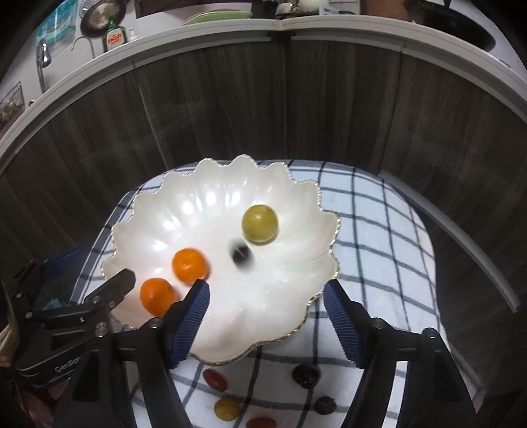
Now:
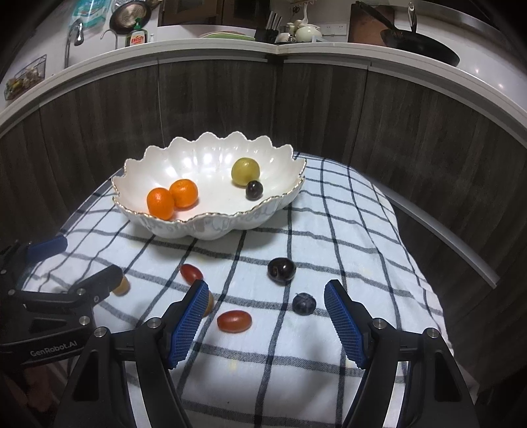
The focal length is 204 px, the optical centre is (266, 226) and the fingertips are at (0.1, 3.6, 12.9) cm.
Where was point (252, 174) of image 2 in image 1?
[269, 232]
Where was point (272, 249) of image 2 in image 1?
[297, 341]
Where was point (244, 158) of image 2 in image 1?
[256, 206]
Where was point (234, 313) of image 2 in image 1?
[260, 420]
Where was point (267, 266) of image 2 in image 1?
[292, 371]
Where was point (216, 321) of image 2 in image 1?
[245, 425]
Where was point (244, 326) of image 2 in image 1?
[270, 426]
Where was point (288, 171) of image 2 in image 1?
[313, 223]
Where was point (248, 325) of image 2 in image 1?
[274, 427]
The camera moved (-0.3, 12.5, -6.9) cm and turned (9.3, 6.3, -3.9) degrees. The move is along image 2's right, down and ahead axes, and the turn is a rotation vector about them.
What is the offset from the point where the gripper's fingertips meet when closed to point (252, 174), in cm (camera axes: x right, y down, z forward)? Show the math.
Match in image 1: (269, 232)
Lens distortion: small
Without the rotation = (269, 232) rotated by (-9.3, -6.3, 3.9) degrees = (245, 265)
Parallax in y = 265 - 174 = 91 px
Pixels from centre = 265 - 226 = 39 px
Depth = (focal length * move down - pixels from centre * move ahead) / parallax = (204 * 12.5 - 39 * (-6.9)) / 91 = (2550 - (-269.1)) / 91 = 2819.1 / 91 = 31.0 cm
Right of the camera ~ -2.2 cm
Down from the camera ~ -8.1 cm
Offset = (right, down, depth) - fingertips = (-2.2, -8.1, 31.0) - (0.1, 3.6, 12.9) = (-2.3, -11.7, 18.1) cm
Would closing now pinch that exact spot? no
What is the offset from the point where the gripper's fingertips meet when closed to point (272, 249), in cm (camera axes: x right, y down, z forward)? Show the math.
Match in image 1: (297, 341)
Lens distortion: too large to triangulate
Depth by eye ~ 23.7 cm
Right of the camera = (x - centre x) * depth / focal length = (272 - 266) * 23.7 / 204 = 0.7 cm
Down from the camera = (y - centre y) * depth / focal length = (249 - 226) * 23.7 / 204 = 2.7 cm
Offset = (right, down, depth) - fingertips = (0.7, 2.7, 23.7) - (0.1, 3.6, 12.9) = (0.6, -0.9, 10.8) cm
Would closing now pinch that exact spot? no
